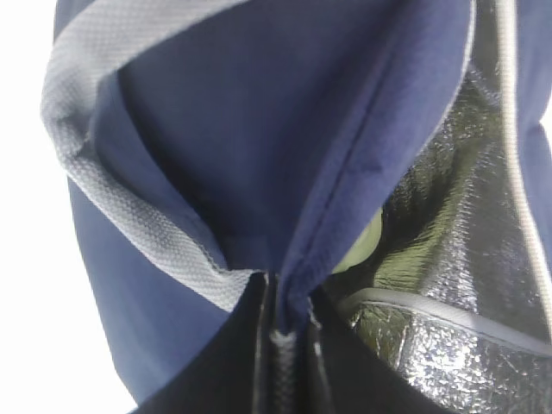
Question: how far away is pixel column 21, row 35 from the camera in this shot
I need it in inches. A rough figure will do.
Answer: Around 11 in

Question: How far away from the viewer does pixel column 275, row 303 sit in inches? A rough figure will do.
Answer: Around 4 in

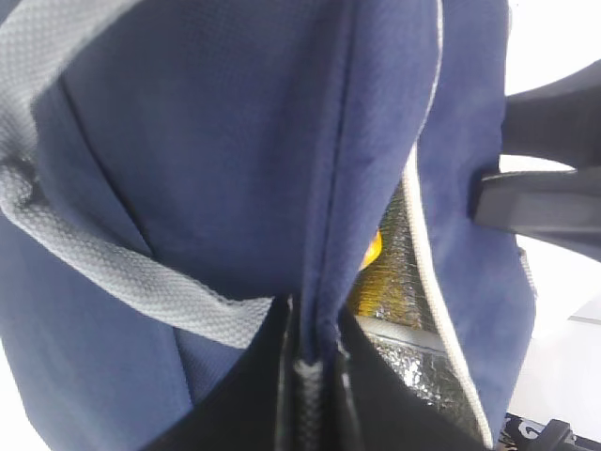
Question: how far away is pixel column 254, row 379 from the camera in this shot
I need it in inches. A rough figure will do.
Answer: Around 3 in

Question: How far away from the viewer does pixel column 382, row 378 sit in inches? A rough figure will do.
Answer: Around 3 in

